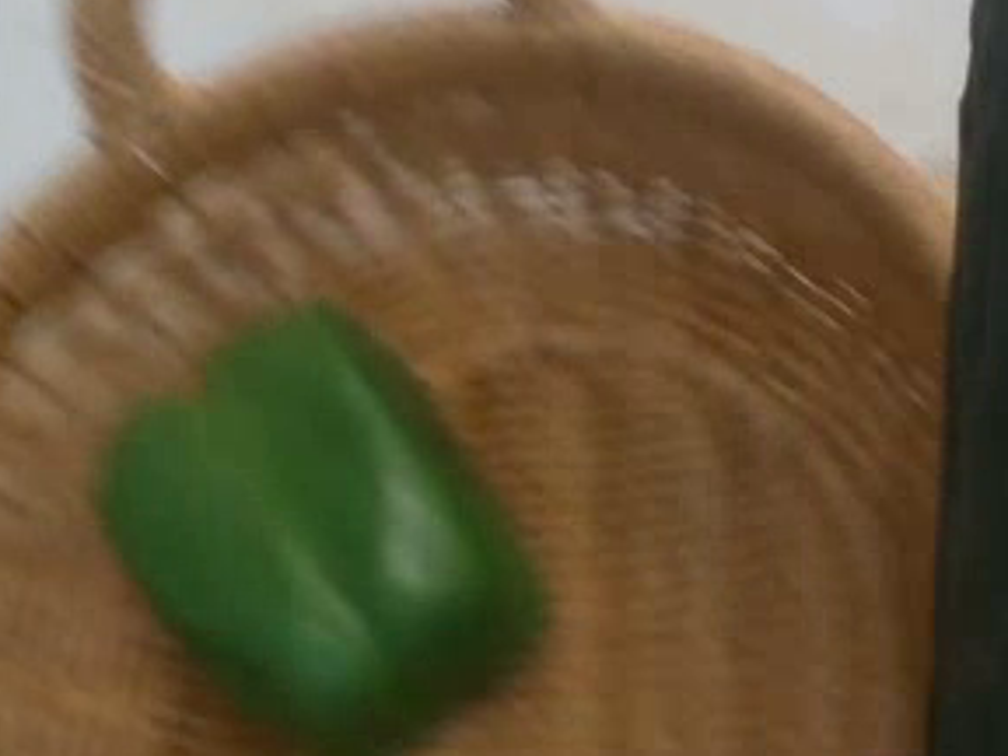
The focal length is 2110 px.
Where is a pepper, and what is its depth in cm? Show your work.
Location: (323, 579)
Opposite edges: (200, 378), (444, 720)
Size in the image = sqrt((444 - 200)^2 + (720 - 378)^2) = 420 px
Real size ≈ 8.3 cm
Depth = focal length * real size / size in the image = 2110 * 8.3 / 420 = 41.7 cm
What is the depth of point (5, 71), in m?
0.572
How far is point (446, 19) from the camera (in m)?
0.417
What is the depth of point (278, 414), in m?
0.405
